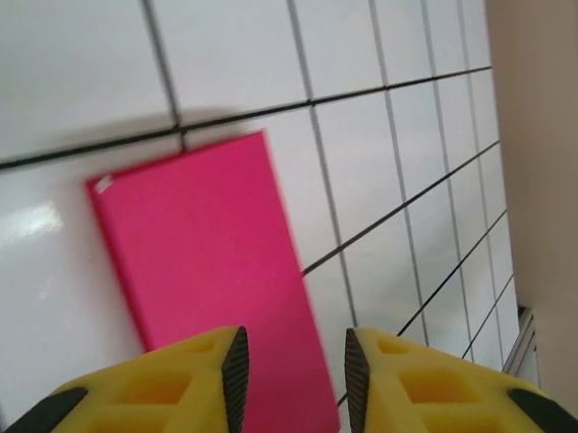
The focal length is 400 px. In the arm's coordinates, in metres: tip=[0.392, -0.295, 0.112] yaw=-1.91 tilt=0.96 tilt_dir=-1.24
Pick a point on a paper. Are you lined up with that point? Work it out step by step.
Paper: at (212, 257)
Going straight down, the gripper lands at: (125, 300)
Gap right in the image: about 0.036 m
Gap up in the image: about 0.014 m
Image right, in the arm's axes = (cos(yaw), sin(yaw)) = (cos(-1.91), sin(-1.91)) = (-0.333, -0.943)
Image up, in the arm's axes = (-sin(yaw), cos(yaw)) = (0.943, -0.333)
Move = gap right * image right + gap up * image up = 0.036 * (-0.333, -0.943) + 0.014 * (0.943, -0.333) = (0.001, -0.039) m
New position = tip + move = (0.392, -0.295) + (0.001, -0.039) = (0.393, -0.334) m
Distance to move = sqrt(0.001^2 + (-0.039)^2) = 0.039 m
Lined up (within 0.02 m)? 0.039 >= 0.02, so no
